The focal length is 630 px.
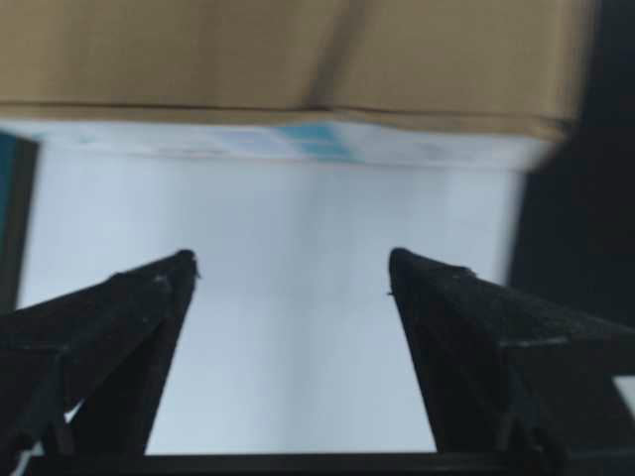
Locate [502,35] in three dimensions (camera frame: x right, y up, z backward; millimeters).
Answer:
(59, 59, -188)

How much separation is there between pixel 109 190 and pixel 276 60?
133 millimetres

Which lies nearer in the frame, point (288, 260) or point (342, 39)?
point (342, 39)

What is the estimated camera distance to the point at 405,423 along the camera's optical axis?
0.268 metres

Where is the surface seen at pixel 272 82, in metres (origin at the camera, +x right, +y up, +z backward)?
(-0.011, 0.049, -0.206)

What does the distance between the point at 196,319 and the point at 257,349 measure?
0.032 metres

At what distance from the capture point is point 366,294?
27.5 cm

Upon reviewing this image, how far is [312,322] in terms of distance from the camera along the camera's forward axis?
279 mm

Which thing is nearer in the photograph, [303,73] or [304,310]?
[303,73]

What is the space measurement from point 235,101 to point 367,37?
0.048m

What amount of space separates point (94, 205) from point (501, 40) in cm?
20.2

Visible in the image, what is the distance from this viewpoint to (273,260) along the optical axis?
284mm

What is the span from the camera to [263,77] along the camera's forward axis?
20.7 centimetres

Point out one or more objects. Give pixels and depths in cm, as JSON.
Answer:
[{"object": "box", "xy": [289, 55], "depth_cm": 20.5}]

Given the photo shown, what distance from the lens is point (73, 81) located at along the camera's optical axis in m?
0.229

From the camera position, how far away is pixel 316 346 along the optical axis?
278 mm

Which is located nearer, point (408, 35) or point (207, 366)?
point (408, 35)

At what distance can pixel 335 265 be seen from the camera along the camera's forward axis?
0.278m
